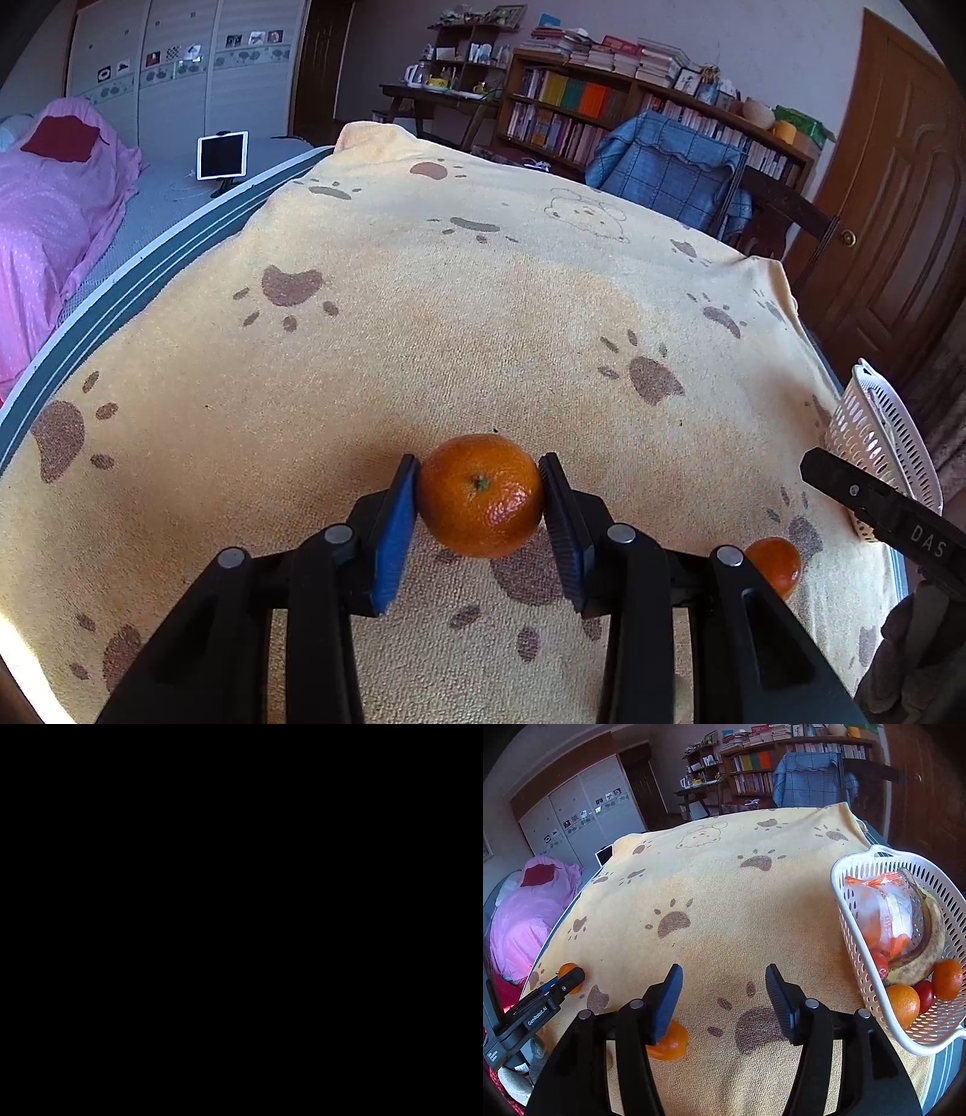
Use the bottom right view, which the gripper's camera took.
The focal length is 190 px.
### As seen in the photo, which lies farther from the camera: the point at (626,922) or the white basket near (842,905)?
It would be the point at (626,922).

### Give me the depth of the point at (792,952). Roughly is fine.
Depth: 16 cm.

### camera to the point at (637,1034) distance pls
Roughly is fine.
6 cm.

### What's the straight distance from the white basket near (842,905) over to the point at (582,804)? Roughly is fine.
Around 406 cm, point to point.

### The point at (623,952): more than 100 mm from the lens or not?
yes

